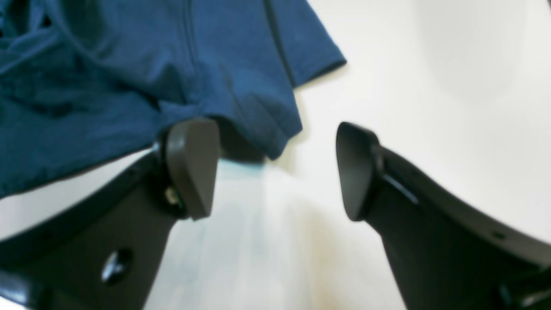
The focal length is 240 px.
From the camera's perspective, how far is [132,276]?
2.64 inches

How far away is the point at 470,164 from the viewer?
0.169m

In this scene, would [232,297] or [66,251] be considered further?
[232,297]

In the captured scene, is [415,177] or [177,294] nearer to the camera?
[415,177]

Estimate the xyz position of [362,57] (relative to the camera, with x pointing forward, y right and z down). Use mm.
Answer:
(186, 69, -78)

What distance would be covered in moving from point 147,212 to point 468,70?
0.233 metres

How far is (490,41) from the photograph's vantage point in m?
0.184

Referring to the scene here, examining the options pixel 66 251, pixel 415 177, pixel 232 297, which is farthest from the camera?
pixel 232 297

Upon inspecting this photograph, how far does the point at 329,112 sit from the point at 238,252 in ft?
0.398

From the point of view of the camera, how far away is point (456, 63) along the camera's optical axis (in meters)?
0.182

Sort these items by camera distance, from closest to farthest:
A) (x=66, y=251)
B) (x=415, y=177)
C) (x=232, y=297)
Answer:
(x=66, y=251), (x=415, y=177), (x=232, y=297)

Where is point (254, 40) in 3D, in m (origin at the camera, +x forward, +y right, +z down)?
(0.188, -0.017, -0.092)

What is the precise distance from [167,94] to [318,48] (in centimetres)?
12.3

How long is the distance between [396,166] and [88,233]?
0.275 ft

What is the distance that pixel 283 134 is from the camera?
0.172 metres

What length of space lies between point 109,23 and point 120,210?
19.6 cm

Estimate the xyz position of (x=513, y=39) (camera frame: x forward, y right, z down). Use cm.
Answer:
(18.3, 18.9, -9.2)

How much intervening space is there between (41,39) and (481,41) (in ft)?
1.158

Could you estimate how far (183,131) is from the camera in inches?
3.09

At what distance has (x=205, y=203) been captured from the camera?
3.51 inches

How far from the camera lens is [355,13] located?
19.3 centimetres

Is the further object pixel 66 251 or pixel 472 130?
pixel 472 130

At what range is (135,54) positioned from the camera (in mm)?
184
